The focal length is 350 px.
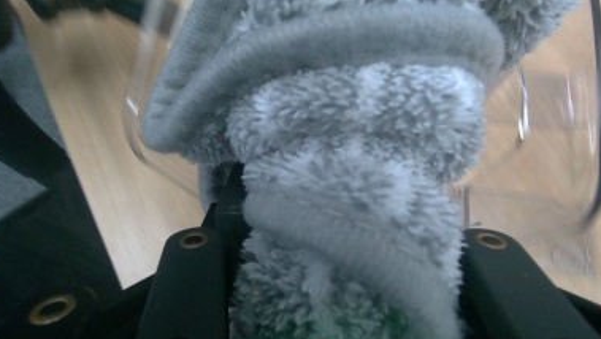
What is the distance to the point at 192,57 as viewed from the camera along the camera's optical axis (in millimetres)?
76

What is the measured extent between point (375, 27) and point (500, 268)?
0.051m

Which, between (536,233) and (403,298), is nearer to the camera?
(403,298)

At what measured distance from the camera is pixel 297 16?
0.217 feet

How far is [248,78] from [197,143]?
0.024 metres

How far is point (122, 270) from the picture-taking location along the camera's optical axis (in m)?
0.239

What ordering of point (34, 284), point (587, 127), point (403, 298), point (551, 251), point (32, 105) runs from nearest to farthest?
point (403, 298)
point (551, 251)
point (587, 127)
point (34, 284)
point (32, 105)

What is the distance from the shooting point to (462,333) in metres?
0.064

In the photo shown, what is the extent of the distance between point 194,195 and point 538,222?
0.237 meters

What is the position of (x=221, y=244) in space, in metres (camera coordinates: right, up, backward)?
(-0.017, -0.016, -0.074)

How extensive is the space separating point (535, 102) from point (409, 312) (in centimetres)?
26.0

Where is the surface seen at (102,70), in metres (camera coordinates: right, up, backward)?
(-0.174, 0.087, -0.294)

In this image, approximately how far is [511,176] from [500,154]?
0.017 metres

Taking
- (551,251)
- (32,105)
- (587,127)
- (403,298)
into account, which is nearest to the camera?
(403,298)

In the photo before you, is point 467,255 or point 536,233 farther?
point 536,233

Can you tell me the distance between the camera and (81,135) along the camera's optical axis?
0.275m

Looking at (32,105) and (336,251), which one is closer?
(336,251)

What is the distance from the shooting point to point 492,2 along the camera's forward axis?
71 mm

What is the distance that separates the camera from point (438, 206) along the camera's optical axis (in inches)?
2.51

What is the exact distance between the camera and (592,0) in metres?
0.282

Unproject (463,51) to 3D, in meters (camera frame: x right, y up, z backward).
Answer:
(0.031, 0.023, -0.066)

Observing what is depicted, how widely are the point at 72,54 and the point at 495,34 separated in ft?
1.143

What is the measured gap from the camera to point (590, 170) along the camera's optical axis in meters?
0.240
